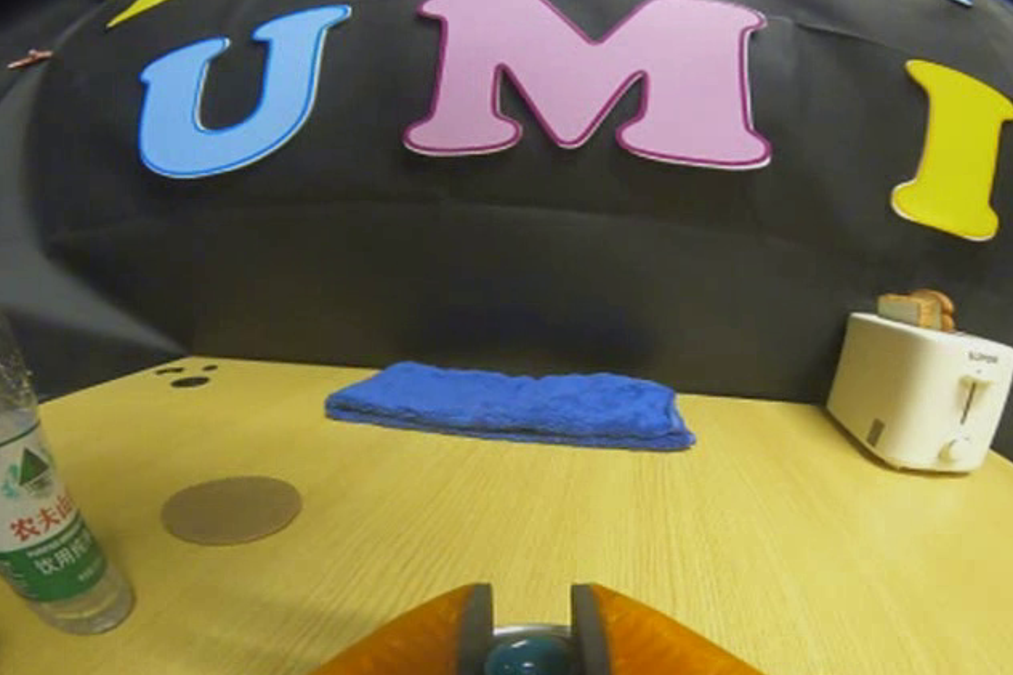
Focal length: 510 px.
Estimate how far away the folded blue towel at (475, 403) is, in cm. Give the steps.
Real size ≈ 36.2 cm
Endpoints: (329, 395), (680, 415)
Size in pixels = √((680 - 329)² + (415 - 395)²) = 352 px
Depth = focal length × real size / size in pixels = 510 × 36.2 / 352 = 52.4 cm
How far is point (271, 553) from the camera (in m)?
0.26
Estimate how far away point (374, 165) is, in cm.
51.7
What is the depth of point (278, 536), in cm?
28.4
